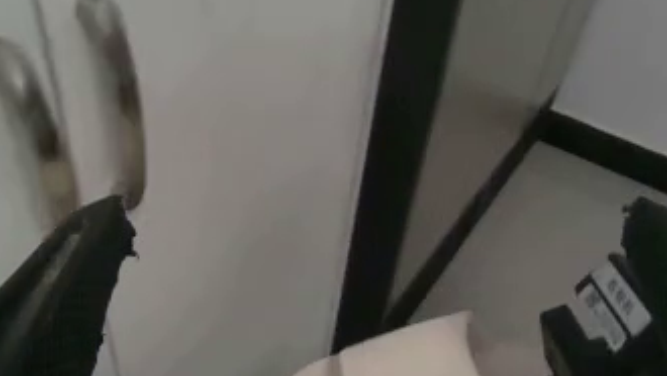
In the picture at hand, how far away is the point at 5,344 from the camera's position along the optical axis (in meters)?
0.086

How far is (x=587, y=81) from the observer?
4.514 ft

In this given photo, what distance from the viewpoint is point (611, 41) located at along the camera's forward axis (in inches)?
51.87

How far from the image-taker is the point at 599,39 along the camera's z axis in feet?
4.356

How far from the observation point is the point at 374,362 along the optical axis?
37.0 cm

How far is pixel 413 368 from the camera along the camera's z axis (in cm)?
36.4

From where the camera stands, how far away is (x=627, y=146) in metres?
1.407

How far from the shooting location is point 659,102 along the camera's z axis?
1.326m
